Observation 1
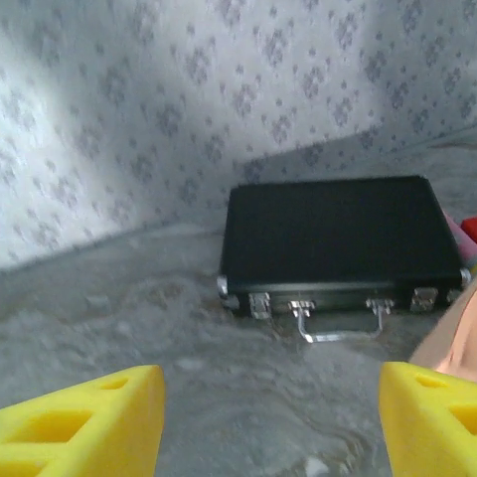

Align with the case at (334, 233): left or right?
right

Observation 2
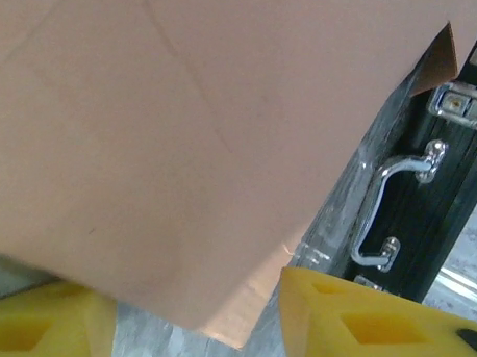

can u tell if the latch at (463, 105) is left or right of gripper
right

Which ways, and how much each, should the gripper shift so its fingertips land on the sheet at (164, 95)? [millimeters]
left: 6, up: 44, forward: 7

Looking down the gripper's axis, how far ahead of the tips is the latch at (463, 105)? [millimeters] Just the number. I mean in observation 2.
192

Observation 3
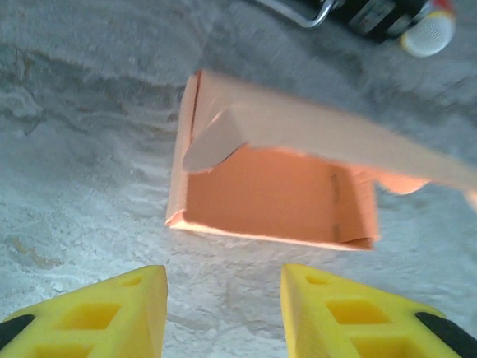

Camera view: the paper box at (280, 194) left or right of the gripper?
right

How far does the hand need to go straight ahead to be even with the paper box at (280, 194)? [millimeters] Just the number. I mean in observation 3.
158

